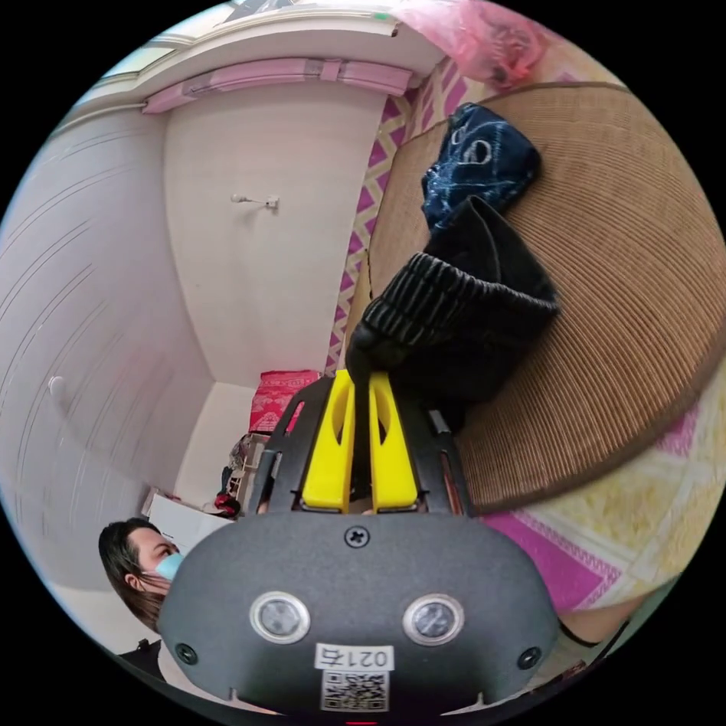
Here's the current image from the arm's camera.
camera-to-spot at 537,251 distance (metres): 0.21
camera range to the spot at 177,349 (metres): 2.41
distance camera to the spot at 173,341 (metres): 2.30
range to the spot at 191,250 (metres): 1.86
